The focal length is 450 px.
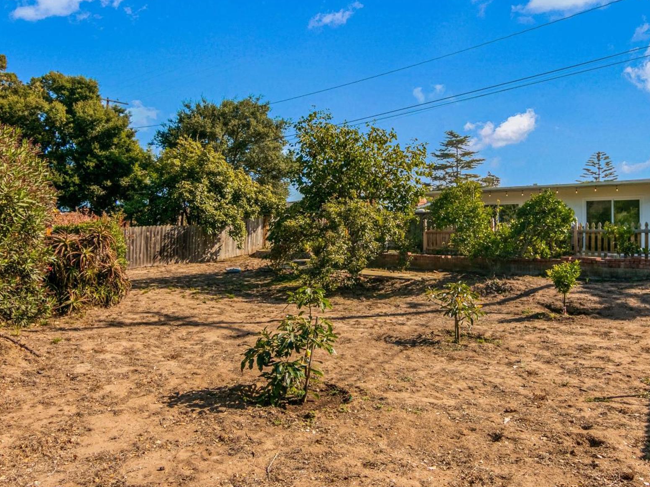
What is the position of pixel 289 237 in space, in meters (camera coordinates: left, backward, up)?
(0.90, -11.26, 0.16)

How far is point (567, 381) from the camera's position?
4862 millimetres

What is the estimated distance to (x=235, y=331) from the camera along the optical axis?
7408mm

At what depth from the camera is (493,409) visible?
161 inches

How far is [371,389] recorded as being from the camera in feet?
15.3

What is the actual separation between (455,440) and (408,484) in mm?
779

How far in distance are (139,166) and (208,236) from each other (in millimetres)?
8287

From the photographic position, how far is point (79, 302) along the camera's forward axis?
8243mm

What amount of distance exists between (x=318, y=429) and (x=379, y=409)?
694 mm

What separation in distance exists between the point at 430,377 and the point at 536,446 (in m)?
1.70

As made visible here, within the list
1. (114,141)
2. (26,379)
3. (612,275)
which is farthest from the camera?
(114,141)

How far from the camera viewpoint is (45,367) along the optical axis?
17.3ft

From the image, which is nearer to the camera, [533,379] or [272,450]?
[272,450]

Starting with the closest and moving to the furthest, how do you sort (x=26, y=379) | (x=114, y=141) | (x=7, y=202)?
(x=26, y=379) < (x=7, y=202) < (x=114, y=141)

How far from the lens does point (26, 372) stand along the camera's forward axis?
5043mm

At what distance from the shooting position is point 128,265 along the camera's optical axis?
1575 centimetres

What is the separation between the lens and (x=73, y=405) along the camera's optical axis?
14.0ft

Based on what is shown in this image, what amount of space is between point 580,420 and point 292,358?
3.18 meters

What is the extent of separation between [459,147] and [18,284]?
51584mm

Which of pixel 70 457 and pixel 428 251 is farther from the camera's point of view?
pixel 428 251

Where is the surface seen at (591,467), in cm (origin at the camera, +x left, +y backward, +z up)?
(-181, -306, -152)

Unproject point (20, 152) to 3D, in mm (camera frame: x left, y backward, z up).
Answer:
(4612, -6736, 1382)
